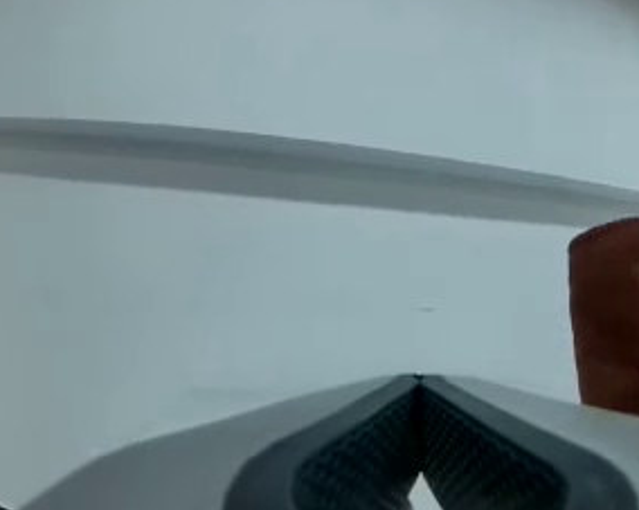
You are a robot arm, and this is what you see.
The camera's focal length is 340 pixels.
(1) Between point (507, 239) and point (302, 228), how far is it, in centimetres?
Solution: 72 cm
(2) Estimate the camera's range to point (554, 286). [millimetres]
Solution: 1087 mm
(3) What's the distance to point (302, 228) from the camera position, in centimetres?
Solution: 107 cm
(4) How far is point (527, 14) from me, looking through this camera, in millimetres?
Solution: 1057 mm
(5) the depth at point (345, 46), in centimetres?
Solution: 100 cm
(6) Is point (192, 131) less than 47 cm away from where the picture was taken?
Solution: no
